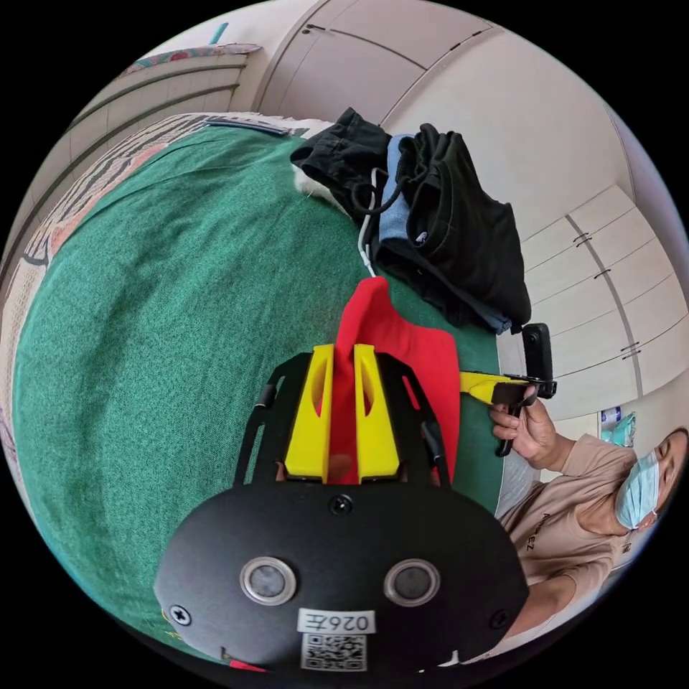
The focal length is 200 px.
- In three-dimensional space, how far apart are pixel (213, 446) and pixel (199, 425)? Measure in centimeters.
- 2 cm
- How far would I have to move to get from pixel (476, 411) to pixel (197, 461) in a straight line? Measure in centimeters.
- 44 cm
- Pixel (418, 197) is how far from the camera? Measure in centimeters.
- 20 cm
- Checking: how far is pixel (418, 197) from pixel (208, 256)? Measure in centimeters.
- 27 cm
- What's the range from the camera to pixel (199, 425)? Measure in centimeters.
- 15 cm
